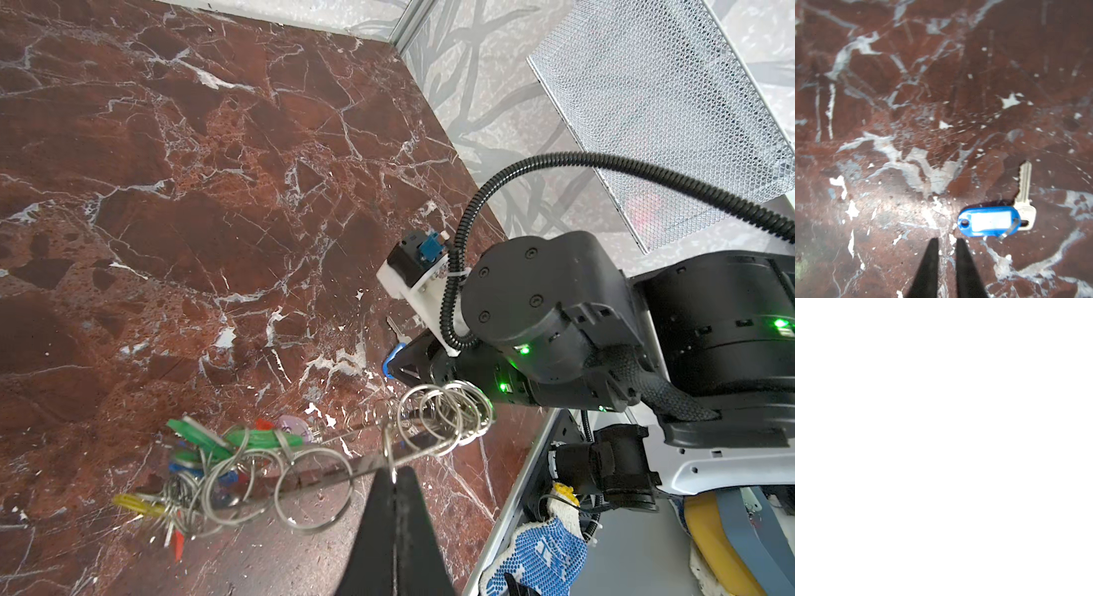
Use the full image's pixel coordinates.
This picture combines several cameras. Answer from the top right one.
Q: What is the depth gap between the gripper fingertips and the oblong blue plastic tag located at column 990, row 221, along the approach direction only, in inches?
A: About 1.3 inches along the axis.
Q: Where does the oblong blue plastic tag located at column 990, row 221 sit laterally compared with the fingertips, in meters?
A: Should be 0.037 meters to the right.
